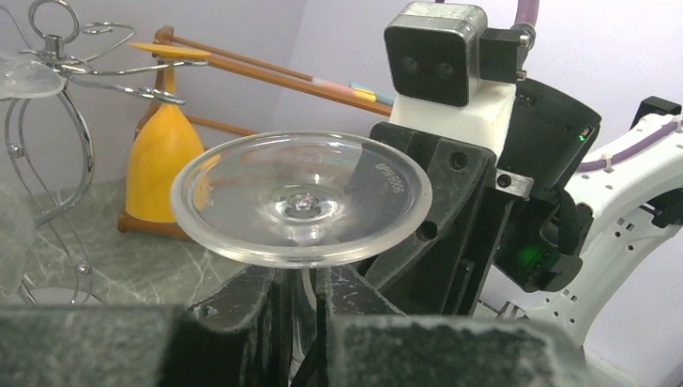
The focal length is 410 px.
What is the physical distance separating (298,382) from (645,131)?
40.2 centimetres

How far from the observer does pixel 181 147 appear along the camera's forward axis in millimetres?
390

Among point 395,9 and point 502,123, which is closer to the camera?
point 502,123

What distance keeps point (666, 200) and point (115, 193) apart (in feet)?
2.646

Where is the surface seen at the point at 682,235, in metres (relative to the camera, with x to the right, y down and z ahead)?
(0.561, 0.069, 0.683)

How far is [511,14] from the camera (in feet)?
2.437

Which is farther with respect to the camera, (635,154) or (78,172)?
(78,172)

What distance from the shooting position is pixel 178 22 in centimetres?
71.8

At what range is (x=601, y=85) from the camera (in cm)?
69.6

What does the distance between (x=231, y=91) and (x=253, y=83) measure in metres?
0.070

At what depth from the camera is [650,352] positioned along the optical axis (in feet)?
2.434

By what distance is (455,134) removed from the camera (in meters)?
0.189

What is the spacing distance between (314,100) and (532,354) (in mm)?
1003

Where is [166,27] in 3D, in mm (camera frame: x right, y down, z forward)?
(-289, -273, 649)

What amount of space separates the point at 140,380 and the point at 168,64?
38.6cm

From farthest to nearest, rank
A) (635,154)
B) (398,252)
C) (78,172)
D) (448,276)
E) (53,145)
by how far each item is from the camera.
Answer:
1. (78,172)
2. (53,145)
3. (635,154)
4. (448,276)
5. (398,252)

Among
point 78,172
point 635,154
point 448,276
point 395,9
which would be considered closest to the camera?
point 448,276

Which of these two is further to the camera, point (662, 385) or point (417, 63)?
point (662, 385)

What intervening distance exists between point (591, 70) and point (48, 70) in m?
0.774

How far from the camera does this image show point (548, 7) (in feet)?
2.340

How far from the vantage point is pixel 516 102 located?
0.245m

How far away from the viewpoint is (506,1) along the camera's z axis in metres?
0.744

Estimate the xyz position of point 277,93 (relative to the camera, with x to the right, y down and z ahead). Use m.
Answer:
(-0.166, -0.257, 1.035)
